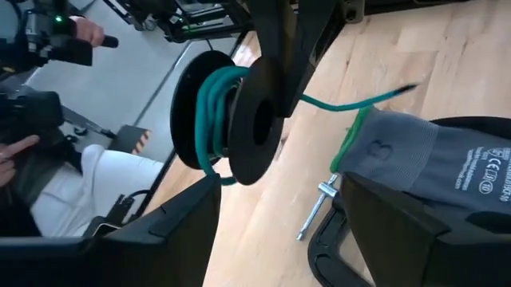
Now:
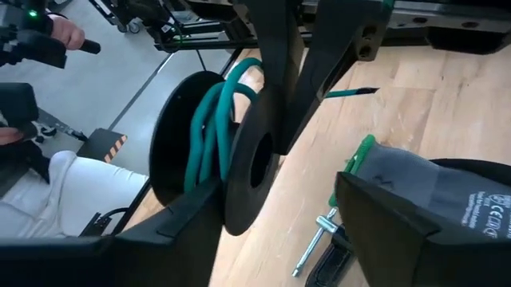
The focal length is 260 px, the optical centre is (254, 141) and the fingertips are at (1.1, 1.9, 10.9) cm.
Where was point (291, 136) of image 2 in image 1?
[290, 99]
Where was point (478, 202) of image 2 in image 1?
[476, 156]
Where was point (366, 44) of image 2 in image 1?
[350, 7]
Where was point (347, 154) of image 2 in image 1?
[348, 122]
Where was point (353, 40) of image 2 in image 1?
[337, 4]
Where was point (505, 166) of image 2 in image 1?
[507, 119]
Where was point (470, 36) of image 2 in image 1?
out of view
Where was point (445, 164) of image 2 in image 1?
[445, 124]
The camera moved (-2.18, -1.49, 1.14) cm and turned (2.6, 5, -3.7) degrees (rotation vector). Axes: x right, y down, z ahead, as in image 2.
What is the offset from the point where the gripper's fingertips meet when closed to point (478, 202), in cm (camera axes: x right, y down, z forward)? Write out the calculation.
Match in image 1: (476, 156)
Lens distortion: small
Without the rotation = (476, 156) rotated by (-2.6, -5, 3.7) degrees = (439, 179)
Disparity in x = 439 − 478 = -39 px
Pixels from centre = 439 − 254 = 185 px
Depth = (focal length × move right − pixels from centre × move ahead) ÷ disparity = (260 × (-2.18) − 185 × 1.14) ÷ (-39) = (-566.8 − 210.9) ÷ (-39) = -777.7 ÷ (-39) = 19.9 cm
Right of the camera ≈ 17.4 cm
Down from the camera ≈ 4.7 cm
From the fingertips = (right, down, depth) − fingertips = (17.4, 4.7, 19.9) − (1.1, 1.9, 10.9) = (16.3, 2.8, 9.0) cm
Is that point where the fingertips would close? no
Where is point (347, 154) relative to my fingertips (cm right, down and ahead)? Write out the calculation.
Match in image 1: (348, 122)
Lens distortion: small
Without the rotation = (348, 122) rotated by (-2.6, -5, 3.7) degrees = (324, 139)
Disparity in x = 324 − 347 = -23 px
Pixels from centre = 324 − 254 = 70 px
Depth = (focal length × move right − pixels from centre × move ahead) ÷ disparity = (260 × (-2.18) − 70 × 1.14) ÷ (-23) = (-566.8 − 79.8) ÷ (-23) = -646.6 ÷ (-23) = 28.1 cm
Right of the camera = (x − centre x) × depth ÷ focal length = (347 − 254) × 28.1 ÷ 260 = 10.1 cm
Down from the camera = (y − centre y) × depth ÷ focal length = (154 − 141) × 28.1 ÷ 260 = 1.4 cm
From the fingertips = (right, down, depth) − fingertips = (10.1, 1.4, 28.1) − (1.1, 1.9, 10.9) = (9.0, -0.5, 17.2) cm
Is that point where the fingertips would close? no
